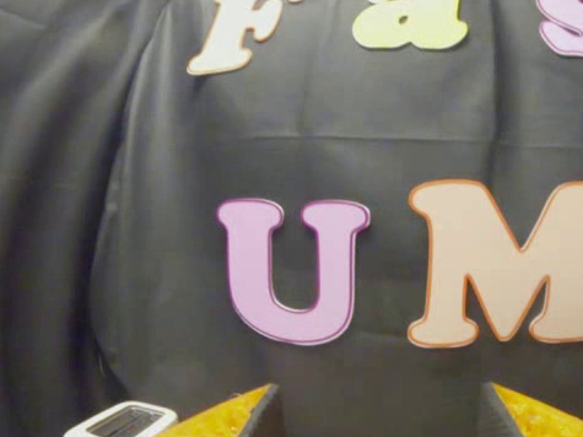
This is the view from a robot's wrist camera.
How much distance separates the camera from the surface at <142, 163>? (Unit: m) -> The surface at <142, 163> appears at a camera distance of 0.886 m.
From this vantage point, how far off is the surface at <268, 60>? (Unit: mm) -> The camera sees the surface at <268, 60> at a depth of 819 mm.
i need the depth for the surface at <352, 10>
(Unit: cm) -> The surface at <352, 10> appears at a camera distance of 76.5 cm.
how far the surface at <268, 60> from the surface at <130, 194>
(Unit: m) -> The surface at <268, 60> and the surface at <130, 194> are 0.452 m apart.
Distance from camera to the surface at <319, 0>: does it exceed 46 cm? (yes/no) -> Yes
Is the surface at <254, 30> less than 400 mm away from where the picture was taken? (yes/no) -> No
